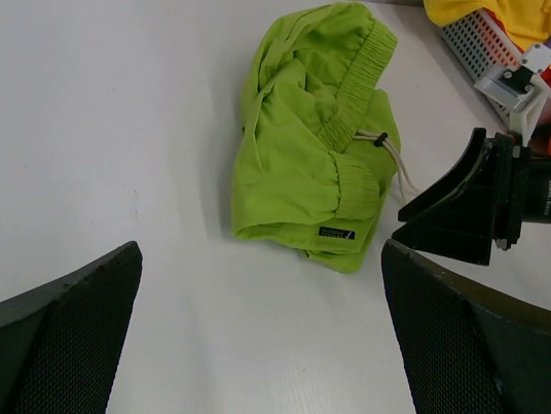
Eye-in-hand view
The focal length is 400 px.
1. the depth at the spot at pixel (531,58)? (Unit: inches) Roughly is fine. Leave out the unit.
13
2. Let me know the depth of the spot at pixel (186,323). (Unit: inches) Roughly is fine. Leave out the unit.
15
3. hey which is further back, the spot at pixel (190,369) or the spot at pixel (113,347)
spot at pixel (190,369)
